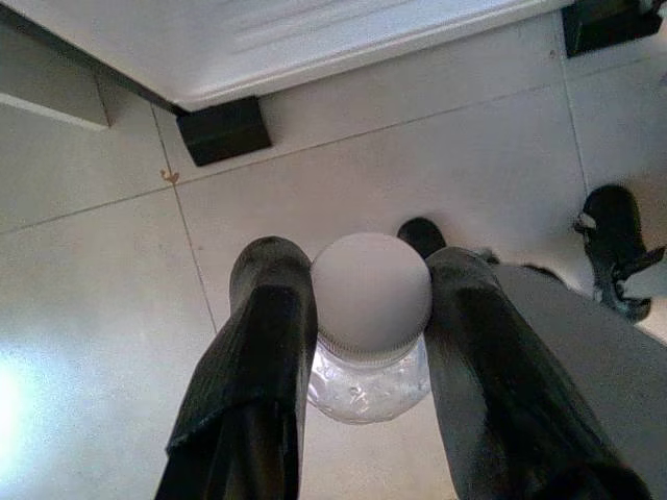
Camera-to-point at (365, 207) range? (in m) Answer in a sentence.
In this image, the depth of the point at (365, 207) is roughly 0.620m.
Who is nearer to the camera, the point at (367, 259) or the point at (437, 24)? Answer in a sentence.
Between the point at (367, 259) and the point at (437, 24), the one more in the foreground is the point at (367, 259).
What's the range from the camera to the point at (425, 85)? (in m) Answer in a sentence.
The camera sees the point at (425, 85) at a depth of 0.593m.
the depth at the point at (505, 203)? (in m) Answer in a sentence.
In camera coordinates, the point at (505, 203) has a depth of 0.607m.
